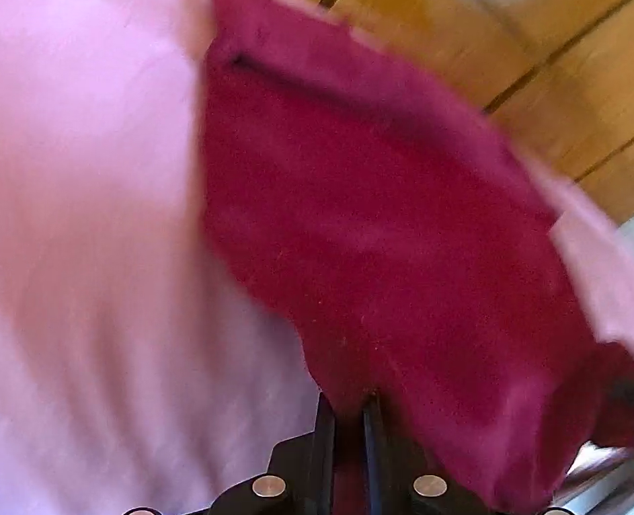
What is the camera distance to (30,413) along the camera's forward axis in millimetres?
105

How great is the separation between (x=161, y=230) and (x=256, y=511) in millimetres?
135

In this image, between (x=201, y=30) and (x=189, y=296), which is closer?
(x=189, y=296)

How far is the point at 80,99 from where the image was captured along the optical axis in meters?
0.181

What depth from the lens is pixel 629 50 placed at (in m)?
0.566

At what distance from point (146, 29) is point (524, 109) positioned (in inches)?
28.78

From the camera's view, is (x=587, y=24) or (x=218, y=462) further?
(x=587, y=24)

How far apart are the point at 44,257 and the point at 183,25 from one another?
222mm

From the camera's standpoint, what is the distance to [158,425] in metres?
0.129

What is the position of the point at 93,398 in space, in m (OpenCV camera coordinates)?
(-0.077, 0.045, 0.121)

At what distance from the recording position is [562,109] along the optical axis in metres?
0.718

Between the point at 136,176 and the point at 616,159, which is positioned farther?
the point at 616,159

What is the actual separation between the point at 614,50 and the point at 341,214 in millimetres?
765

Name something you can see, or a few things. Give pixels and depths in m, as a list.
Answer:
- dark red garment [382, 206]: 0.233 m

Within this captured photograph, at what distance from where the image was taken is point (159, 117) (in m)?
0.207

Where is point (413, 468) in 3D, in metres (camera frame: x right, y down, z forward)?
(0.020, 0.043, 0.076)

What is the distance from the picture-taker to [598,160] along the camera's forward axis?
0.841 meters

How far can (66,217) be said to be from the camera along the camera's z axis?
148mm
